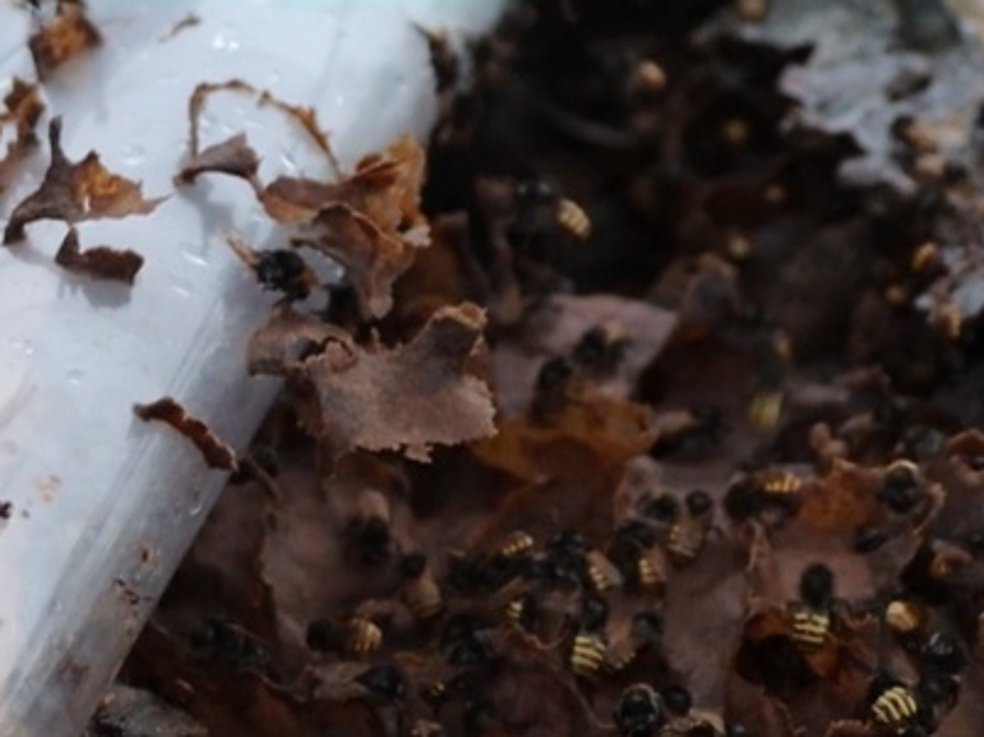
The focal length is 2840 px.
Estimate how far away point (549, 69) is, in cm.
59.1
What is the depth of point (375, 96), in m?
0.505
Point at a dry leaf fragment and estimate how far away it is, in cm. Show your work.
Position in the image: (385, 383)
Edges: (250, 366), (490, 395)
Span in the image = √((490 - 250)² + (395 - 366)²) = 242 px
Real span ≈ 3.8 cm
Depth = focal length · real span / span in the image = 2840 · 3.8 / 242 = 44.6 cm
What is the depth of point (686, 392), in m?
0.510
